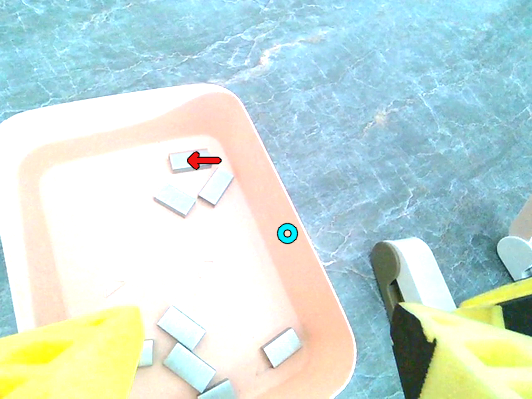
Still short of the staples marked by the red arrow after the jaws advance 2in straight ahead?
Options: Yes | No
Yes
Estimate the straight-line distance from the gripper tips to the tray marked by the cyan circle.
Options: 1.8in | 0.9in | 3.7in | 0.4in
3.7in
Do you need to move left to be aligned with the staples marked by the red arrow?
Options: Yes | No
Yes
